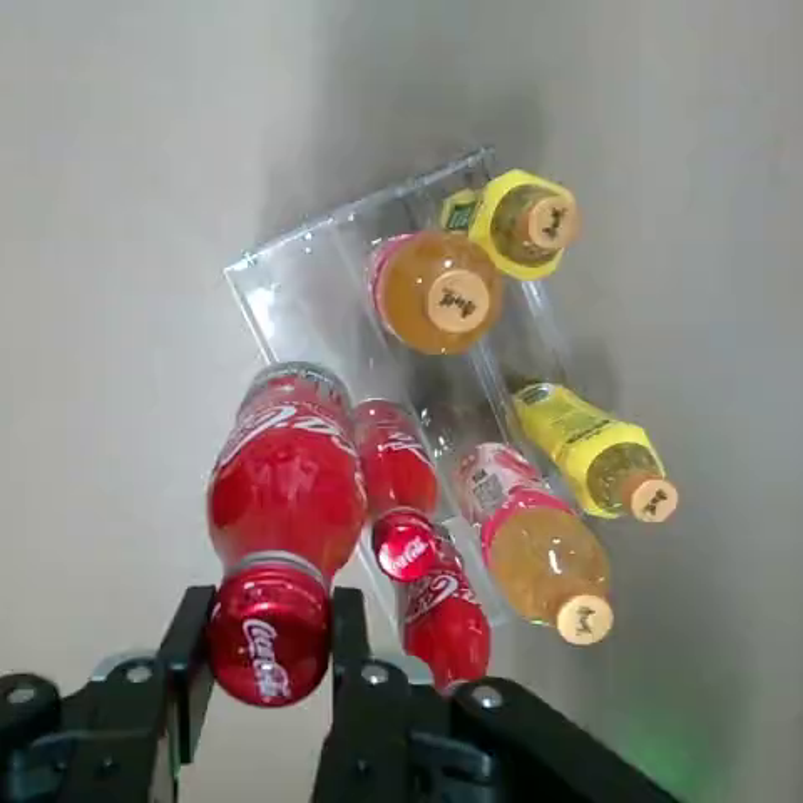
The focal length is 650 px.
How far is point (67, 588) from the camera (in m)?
0.671
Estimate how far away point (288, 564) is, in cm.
15.1
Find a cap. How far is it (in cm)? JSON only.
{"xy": [268, 628], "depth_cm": 13.8}
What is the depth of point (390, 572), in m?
0.283
